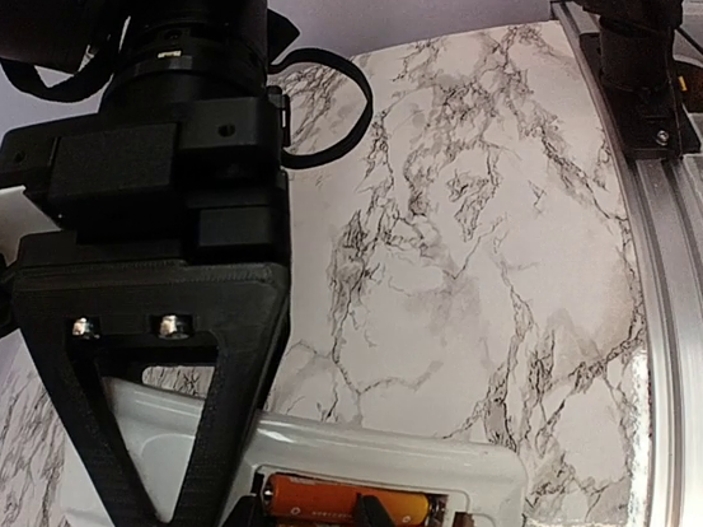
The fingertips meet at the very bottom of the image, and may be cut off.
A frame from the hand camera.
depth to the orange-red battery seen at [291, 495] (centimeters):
9
